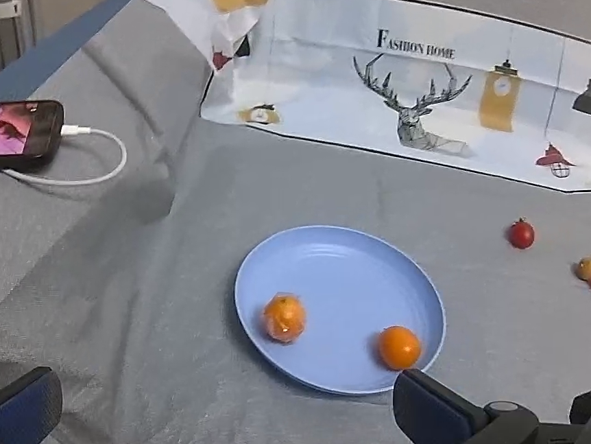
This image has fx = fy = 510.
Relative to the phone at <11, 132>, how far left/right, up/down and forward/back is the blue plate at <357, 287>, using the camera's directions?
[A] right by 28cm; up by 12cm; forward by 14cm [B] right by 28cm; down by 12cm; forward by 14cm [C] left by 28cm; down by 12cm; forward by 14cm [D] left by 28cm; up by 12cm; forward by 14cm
[B]
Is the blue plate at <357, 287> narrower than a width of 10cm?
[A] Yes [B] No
[B]
